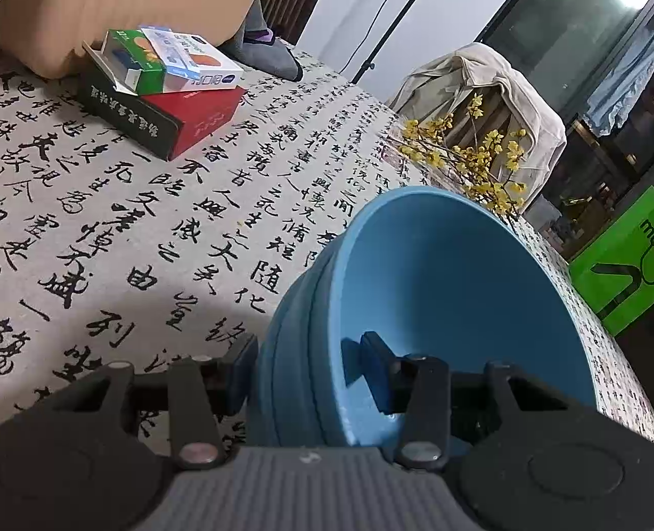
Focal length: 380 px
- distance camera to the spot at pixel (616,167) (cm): 287.2
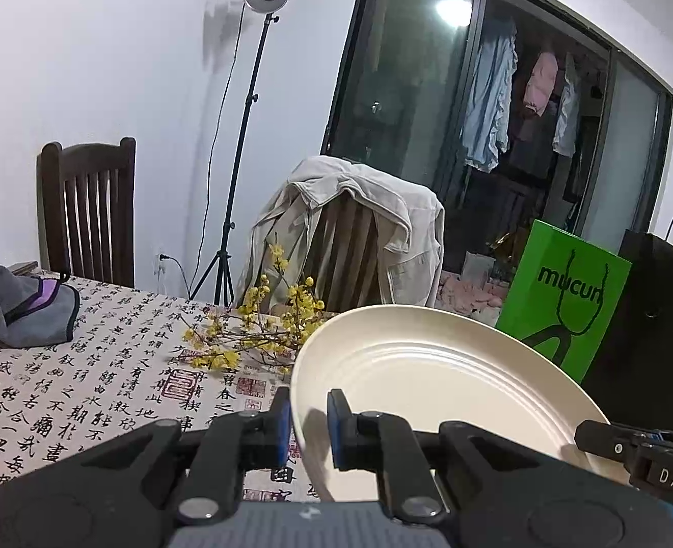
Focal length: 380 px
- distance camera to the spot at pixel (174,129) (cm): 136.9
